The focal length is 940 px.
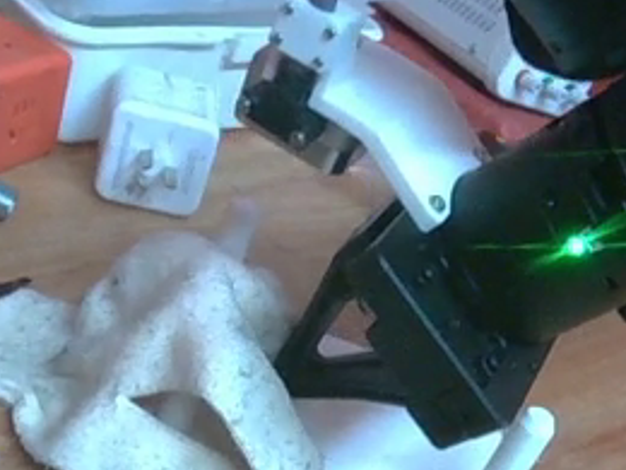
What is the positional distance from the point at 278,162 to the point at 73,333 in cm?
26.9

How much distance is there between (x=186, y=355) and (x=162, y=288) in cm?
3.3

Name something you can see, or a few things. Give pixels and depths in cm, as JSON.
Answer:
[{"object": "glove", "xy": [169, 394], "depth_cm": 31.1}]

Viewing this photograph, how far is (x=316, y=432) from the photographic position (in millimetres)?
372

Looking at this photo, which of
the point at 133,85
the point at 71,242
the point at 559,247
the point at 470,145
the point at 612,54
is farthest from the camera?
the point at 133,85

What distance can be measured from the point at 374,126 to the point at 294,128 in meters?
0.025

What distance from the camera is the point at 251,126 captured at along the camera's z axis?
296 millimetres

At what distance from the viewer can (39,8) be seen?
0.506 metres

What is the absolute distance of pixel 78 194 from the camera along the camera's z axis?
1.647 feet

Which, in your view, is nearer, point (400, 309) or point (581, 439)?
point (400, 309)

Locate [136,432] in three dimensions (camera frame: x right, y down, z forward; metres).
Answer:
(-0.060, 0.067, 0.310)

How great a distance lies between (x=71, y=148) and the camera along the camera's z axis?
54.1 centimetres

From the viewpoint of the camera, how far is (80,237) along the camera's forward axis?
1.534ft

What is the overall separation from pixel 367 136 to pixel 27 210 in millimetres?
248

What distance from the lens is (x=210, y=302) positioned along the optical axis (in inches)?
12.25

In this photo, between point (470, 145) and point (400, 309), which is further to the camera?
point (470, 145)

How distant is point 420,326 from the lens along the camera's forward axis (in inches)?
10.60

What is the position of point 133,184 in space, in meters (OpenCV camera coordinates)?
(-0.095, -0.026, 0.499)
